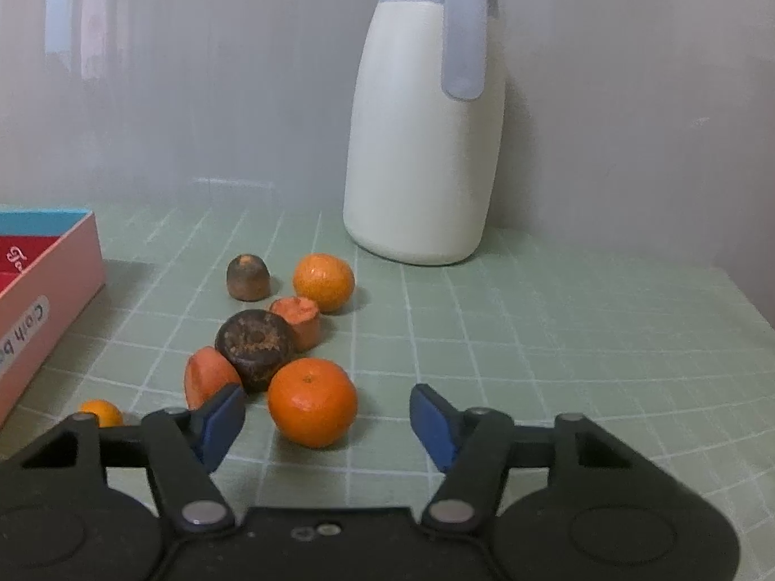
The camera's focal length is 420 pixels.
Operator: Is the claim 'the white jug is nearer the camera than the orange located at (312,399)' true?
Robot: no
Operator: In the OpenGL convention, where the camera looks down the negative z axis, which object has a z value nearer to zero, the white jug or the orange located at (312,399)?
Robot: the orange
